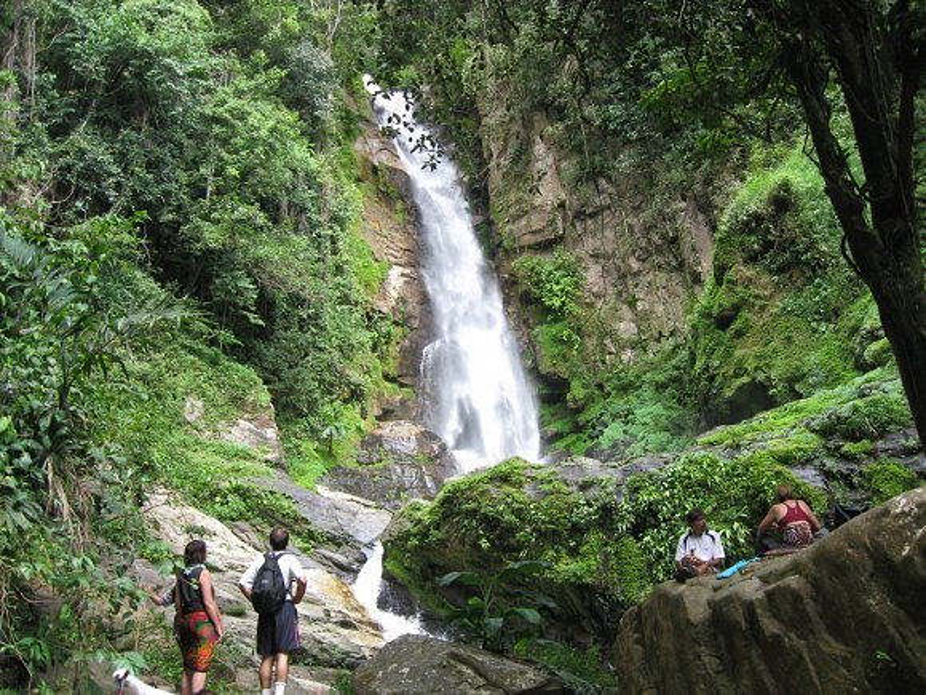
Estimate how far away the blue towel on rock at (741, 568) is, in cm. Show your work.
Edges: (716, 579), (759, 556)
Real span ≈ 31.6 cm
Span in the image = √((759 - 716)² + (579 - 556)²) = 49 px
Focal length ≈ 790 px
Distance from the camera = focal length × real span / span in the image = 790 × 31.6 / 49 = 509.5 cm
